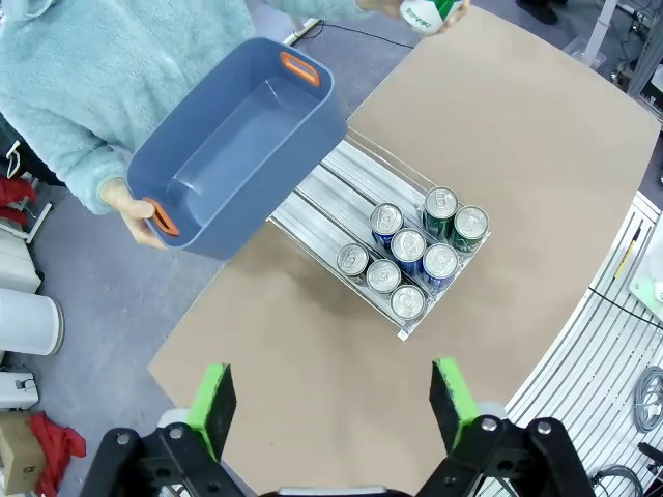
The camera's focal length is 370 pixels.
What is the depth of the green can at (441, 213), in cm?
53.7
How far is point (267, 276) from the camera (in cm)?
72.7
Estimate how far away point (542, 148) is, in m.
0.65
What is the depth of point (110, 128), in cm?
53.0
